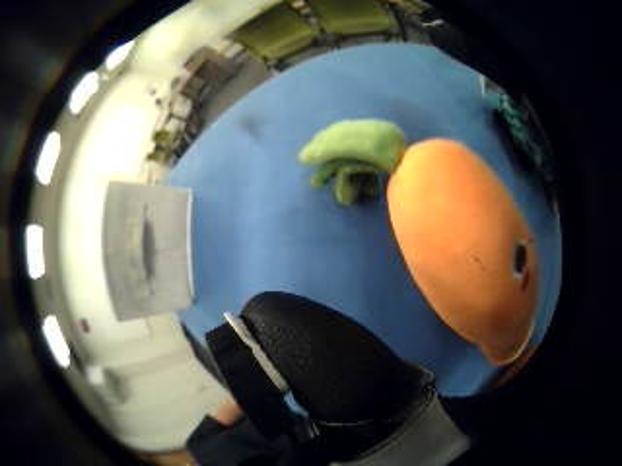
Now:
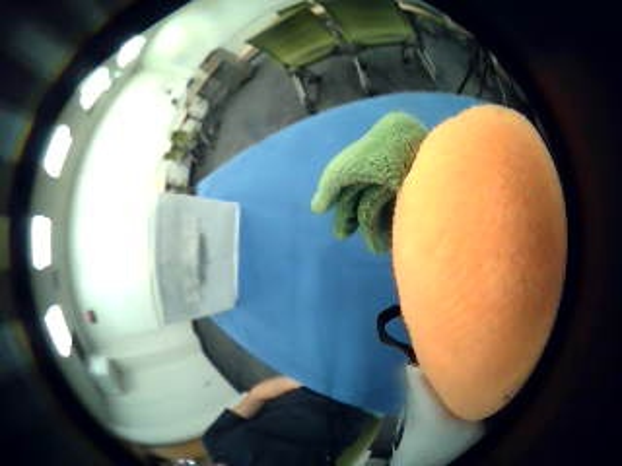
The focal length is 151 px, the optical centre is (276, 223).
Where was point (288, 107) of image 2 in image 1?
hidden
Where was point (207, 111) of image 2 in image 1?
[190, 111]
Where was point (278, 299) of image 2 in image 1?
[228, 295]
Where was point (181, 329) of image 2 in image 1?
[169, 333]
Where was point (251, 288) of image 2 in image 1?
[205, 282]
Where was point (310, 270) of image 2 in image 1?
[253, 257]
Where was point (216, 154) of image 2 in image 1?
hidden
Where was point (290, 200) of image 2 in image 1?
[234, 176]
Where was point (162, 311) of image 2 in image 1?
[113, 308]
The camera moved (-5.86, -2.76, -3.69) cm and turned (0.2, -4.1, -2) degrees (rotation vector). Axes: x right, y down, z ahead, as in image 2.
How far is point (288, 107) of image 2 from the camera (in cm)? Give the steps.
Same point in image 1: hidden, so can't triangulate
Depth ≈ 128.4 cm
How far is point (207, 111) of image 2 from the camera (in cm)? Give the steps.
Same point in image 1: (190, 111)
Lens distortion: too large to triangulate
Depth ≈ 288.1 cm
